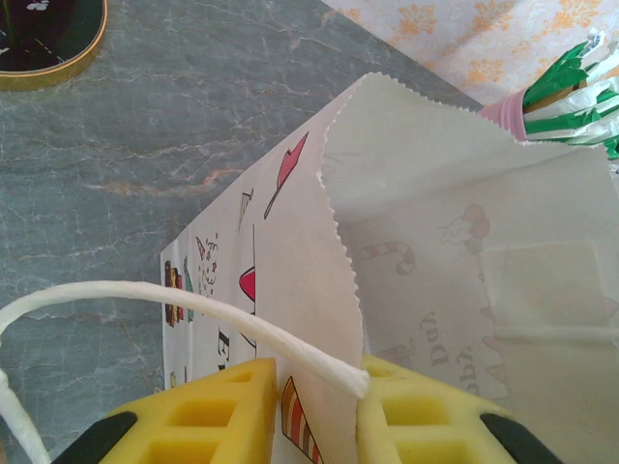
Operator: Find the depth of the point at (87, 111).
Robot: 303 mm
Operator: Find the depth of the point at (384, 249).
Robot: 230 mm
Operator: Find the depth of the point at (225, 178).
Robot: 354 mm
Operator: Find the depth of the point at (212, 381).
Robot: 77 mm
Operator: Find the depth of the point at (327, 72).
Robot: 450 mm
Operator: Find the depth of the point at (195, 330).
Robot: 209 mm
